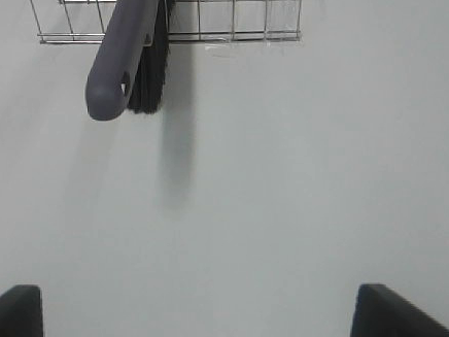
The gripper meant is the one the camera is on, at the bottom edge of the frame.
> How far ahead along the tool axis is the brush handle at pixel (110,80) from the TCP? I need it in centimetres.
26cm
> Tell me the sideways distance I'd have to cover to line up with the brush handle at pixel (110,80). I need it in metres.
0.05m to the left
